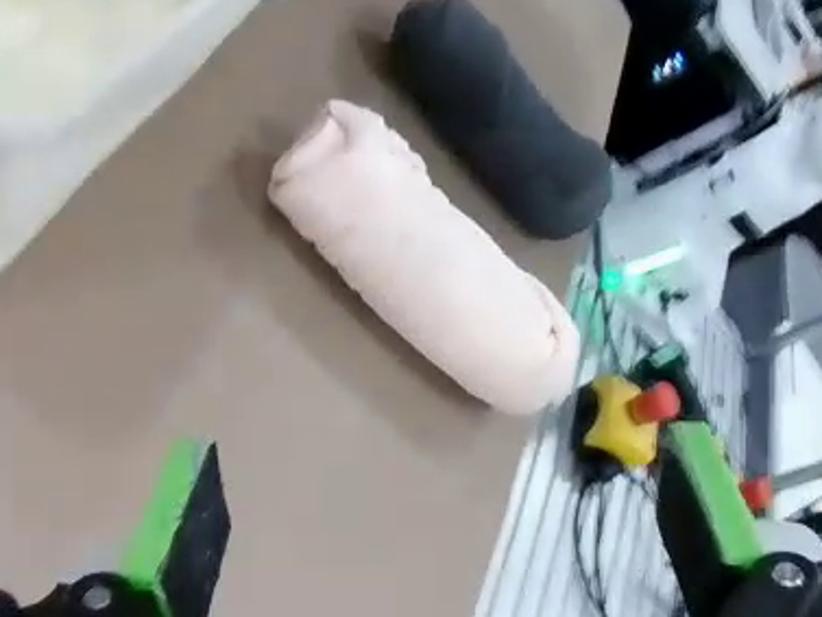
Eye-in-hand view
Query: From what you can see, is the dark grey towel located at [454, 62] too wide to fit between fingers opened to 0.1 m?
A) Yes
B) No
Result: B
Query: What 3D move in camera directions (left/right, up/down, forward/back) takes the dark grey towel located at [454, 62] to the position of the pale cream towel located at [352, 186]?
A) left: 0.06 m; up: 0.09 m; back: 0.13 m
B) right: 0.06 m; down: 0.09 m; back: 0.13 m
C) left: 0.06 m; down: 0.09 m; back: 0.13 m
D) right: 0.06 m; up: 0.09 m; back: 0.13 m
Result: C
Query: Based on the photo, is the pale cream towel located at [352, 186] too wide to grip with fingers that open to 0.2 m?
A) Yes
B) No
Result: B
